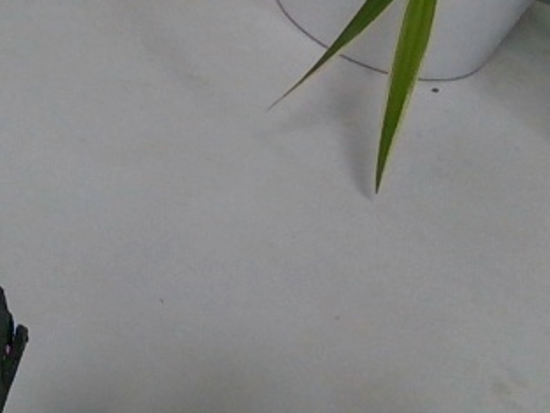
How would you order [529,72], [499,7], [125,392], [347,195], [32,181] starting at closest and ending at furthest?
[125,392] < [32,181] < [347,195] < [499,7] < [529,72]

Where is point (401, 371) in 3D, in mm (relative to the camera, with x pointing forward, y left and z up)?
(241, -42, -55)

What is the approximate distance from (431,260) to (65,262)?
0.144 m

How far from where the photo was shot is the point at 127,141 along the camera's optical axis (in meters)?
0.287

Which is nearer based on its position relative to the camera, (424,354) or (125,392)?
(125,392)

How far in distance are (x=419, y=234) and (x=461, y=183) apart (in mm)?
51

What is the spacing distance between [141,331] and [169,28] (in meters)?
0.195

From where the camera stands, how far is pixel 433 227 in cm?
30.3

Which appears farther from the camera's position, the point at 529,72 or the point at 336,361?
the point at 529,72

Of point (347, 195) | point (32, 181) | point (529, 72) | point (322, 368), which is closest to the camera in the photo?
point (322, 368)

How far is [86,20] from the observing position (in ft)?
1.136

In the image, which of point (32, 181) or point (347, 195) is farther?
point (347, 195)

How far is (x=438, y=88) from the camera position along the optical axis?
0.394 m

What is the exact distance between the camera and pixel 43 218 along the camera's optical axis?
243 mm

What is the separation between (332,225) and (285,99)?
0.279 feet

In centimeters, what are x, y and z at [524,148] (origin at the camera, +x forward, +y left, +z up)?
(37.3, -12.9, 3.0)

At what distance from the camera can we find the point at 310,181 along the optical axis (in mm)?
302

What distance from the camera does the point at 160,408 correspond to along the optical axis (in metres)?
0.203

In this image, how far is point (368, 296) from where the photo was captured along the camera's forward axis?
0.859 ft

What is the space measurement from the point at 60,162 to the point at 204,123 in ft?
0.232

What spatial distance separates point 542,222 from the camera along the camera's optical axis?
1.083 ft

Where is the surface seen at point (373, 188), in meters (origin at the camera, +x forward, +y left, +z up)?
(0.310, -0.043, 0.008)

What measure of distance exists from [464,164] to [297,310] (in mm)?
141
